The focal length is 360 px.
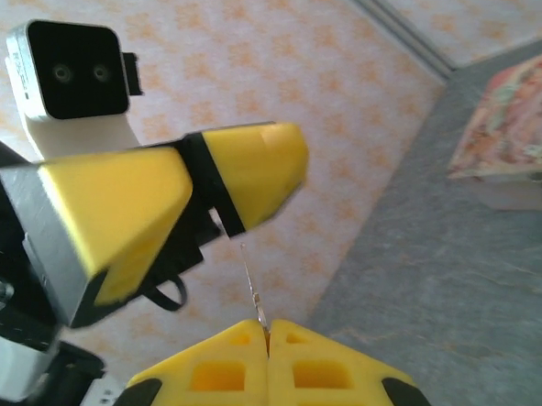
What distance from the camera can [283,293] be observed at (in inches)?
31.04

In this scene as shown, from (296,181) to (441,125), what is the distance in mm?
651

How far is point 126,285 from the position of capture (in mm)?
122

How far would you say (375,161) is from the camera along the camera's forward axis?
0.818 meters

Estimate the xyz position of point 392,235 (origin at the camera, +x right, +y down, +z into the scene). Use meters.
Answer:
(0.222, 0.059, 0.658)

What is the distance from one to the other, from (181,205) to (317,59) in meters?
0.743

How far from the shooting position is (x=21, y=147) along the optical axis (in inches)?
25.20

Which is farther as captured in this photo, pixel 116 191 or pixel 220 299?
pixel 220 299

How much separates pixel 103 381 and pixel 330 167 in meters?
0.574

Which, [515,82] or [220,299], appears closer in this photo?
[515,82]

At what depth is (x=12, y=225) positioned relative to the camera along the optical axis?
203 mm

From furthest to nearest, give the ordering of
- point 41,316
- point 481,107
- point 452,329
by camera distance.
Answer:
1. point 481,107
2. point 452,329
3. point 41,316

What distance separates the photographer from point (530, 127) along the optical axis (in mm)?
396

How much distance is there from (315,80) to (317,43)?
78 mm

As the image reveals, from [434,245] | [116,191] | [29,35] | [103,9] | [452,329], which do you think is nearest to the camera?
[116,191]

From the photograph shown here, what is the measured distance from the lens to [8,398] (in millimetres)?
378

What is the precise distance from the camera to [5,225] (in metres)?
0.201

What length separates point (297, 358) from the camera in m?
0.071

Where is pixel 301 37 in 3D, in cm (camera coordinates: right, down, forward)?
(6.4, -35.0, 75.3)

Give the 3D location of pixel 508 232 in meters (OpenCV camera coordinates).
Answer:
(0.299, 0.037, 0.449)

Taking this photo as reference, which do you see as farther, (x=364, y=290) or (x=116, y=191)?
(x=364, y=290)

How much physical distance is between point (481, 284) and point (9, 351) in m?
0.512

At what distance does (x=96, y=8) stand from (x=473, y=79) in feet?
2.399
